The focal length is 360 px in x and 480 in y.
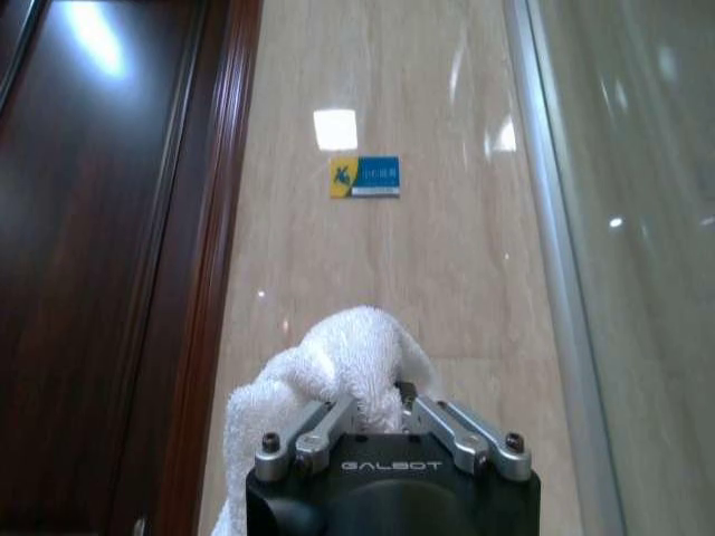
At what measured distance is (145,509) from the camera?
58.0cm

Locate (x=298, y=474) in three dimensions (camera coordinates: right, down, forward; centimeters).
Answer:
(-2.2, 5.2, 12.2)

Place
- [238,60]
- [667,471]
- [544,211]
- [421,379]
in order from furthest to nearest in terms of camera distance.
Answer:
[238,60] > [544,211] > [667,471] > [421,379]

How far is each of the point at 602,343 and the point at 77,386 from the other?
2.889 ft

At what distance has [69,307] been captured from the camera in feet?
2.265

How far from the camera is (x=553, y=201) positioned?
61.8 cm

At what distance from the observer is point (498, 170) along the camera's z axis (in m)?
0.659

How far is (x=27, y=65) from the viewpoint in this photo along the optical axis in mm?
894

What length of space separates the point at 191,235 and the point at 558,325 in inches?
27.33

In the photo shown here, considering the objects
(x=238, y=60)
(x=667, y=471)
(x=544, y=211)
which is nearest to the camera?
(x=667, y=471)

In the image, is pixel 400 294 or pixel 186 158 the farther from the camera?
pixel 186 158

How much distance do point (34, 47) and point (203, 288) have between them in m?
0.813

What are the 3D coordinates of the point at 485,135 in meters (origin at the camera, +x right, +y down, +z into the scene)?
(0.232, -0.193, 0.683)

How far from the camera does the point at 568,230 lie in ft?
1.945

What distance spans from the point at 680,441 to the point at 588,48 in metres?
0.550

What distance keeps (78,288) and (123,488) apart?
12.53 inches

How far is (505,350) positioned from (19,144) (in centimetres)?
109.3

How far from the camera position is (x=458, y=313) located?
1.884ft

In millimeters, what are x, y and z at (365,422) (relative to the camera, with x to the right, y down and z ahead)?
(1, 52, 163)

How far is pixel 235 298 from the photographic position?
0.585 meters

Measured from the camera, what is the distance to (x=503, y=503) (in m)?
0.109

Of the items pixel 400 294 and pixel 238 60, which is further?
pixel 238 60
